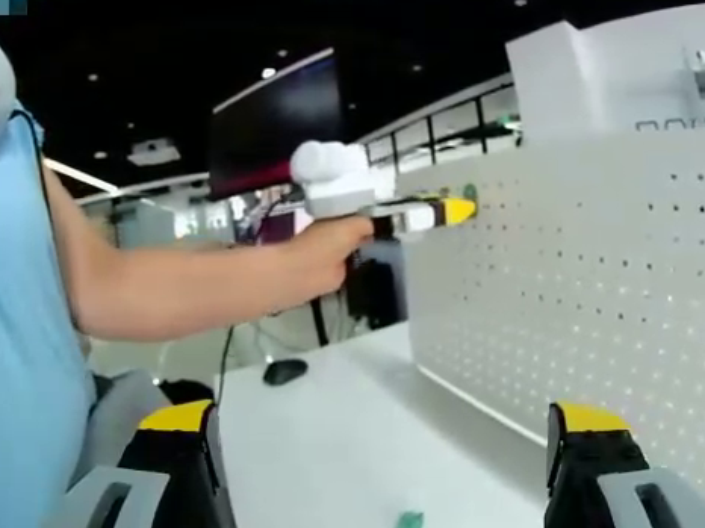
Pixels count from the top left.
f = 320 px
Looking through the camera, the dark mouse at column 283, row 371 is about 62 cm away.
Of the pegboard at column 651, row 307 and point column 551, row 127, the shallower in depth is the pegboard at column 651, row 307.
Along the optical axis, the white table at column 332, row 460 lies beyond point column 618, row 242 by 16 cm.
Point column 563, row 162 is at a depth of 25 cm.
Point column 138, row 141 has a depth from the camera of 338 cm.
